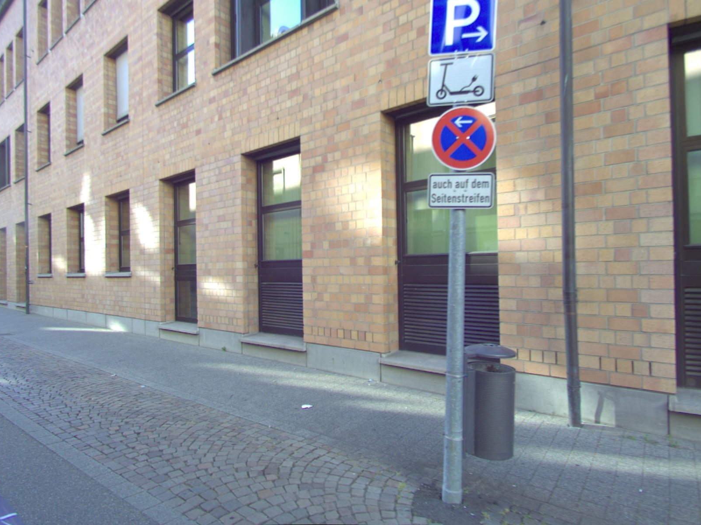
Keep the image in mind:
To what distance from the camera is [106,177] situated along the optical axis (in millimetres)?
11253

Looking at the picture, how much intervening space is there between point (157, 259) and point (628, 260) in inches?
342

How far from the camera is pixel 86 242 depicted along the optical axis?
39.7 feet

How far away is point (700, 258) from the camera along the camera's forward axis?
162 inches

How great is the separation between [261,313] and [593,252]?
17.5 ft

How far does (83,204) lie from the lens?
1228 cm

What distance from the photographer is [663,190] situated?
3.98 m

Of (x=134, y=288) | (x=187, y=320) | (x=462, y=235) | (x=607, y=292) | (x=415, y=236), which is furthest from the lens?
(x=134, y=288)

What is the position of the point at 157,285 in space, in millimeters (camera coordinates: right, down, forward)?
(-4328, 503, 9531)

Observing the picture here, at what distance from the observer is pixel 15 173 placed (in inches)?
669

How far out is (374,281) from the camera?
19.2ft

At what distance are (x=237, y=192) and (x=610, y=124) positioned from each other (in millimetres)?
5614

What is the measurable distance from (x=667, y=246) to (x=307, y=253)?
195 inches

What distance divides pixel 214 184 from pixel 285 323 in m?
2.92

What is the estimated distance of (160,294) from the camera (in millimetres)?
9482

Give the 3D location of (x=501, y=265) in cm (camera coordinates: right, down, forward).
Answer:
(173, 3, 519)

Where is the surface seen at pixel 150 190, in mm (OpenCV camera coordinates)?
(-4607, -1623, 9734)

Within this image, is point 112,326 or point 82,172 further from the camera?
point 82,172

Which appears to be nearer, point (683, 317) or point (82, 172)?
point (683, 317)

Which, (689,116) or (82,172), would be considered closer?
(689,116)

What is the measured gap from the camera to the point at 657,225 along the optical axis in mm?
4002

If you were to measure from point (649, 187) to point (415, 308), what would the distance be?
2.83m

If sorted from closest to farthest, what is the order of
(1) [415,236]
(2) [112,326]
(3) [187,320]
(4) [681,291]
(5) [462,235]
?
(4) [681,291], (5) [462,235], (1) [415,236], (3) [187,320], (2) [112,326]
